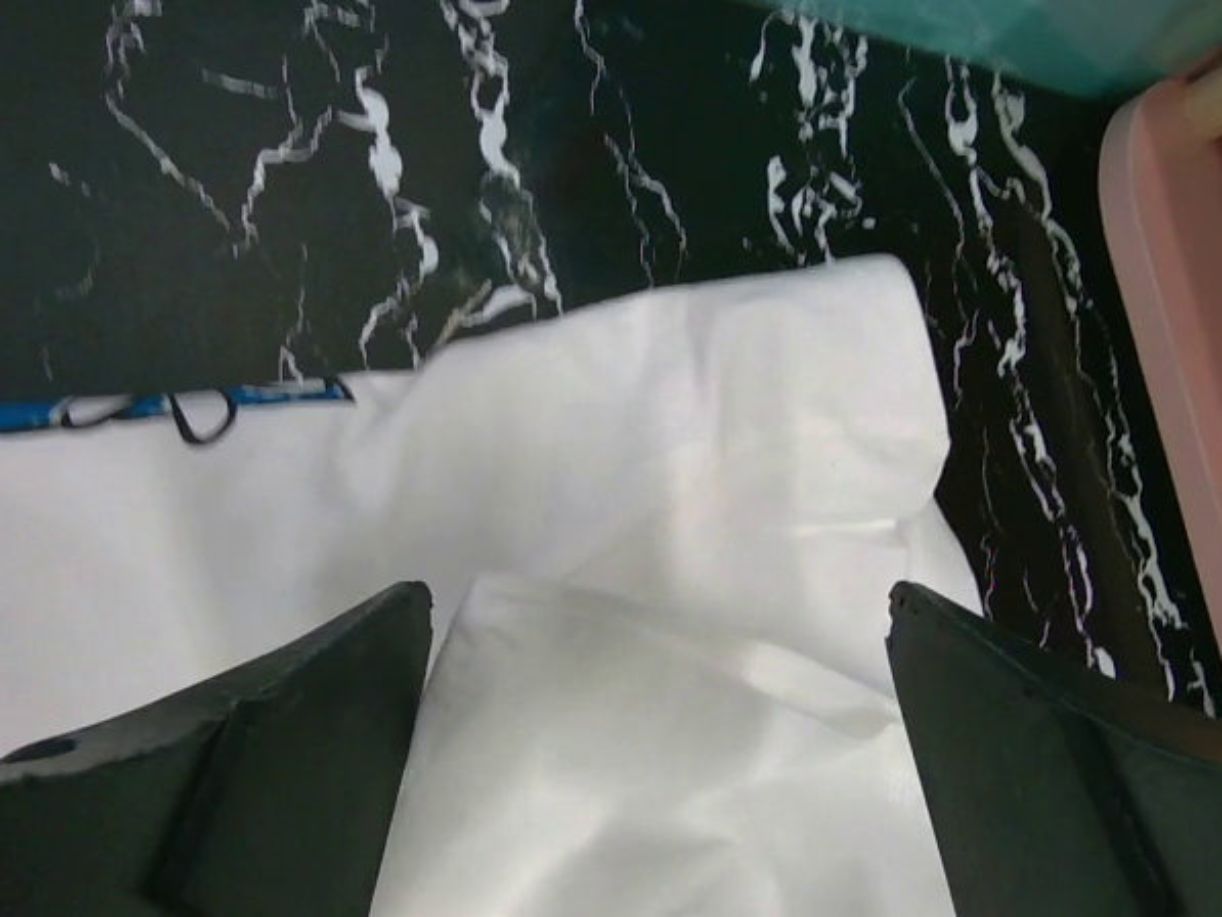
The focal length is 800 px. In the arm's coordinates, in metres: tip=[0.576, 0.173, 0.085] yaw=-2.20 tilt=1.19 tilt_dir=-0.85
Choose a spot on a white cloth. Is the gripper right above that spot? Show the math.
White cloth: at (647, 797)
Going straight down, the gripper lands at: (548, 632)
Gap right in the picture ~ 0.027 m
Gap up in the picture ~ -0.040 m
Picture right, in the arm's axes = (cos(yaw), sin(yaw)) = (cos(-2.20), sin(-2.20)) = (-0.589, -0.808)
Picture up, in the arm's axes = (-sin(yaw), cos(yaw)) = (0.808, -0.589)
Move = gap right * picture right + gap up * picture up = 0.027 * (-0.589, -0.808) + (-0.040) * (0.808, -0.589) = (-0.048, 0.002) m
Goal = tip + move = (0.576, 0.173) + (-0.048, 0.002) = (0.528, 0.175) m
Length of the move = sqrt((-0.048)**2 + 0.002**2) = 0.048 m
Lined up (within 0.02 m)? 0.048 >= 0.02, so no
